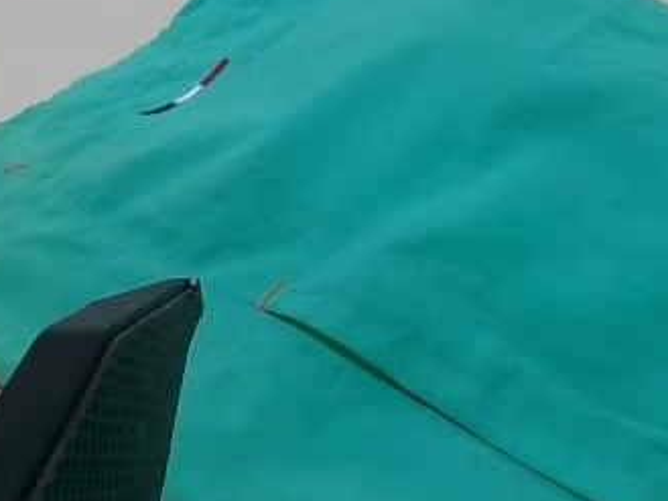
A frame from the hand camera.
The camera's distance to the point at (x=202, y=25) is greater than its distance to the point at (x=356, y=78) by 3.4 inches.
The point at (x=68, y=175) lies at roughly 9.7 inches from the camera.
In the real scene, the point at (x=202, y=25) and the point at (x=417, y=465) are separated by 8.7 inches, point to point.
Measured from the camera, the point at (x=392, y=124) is 8.7 inches away.
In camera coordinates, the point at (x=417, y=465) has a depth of 6.4 inches.
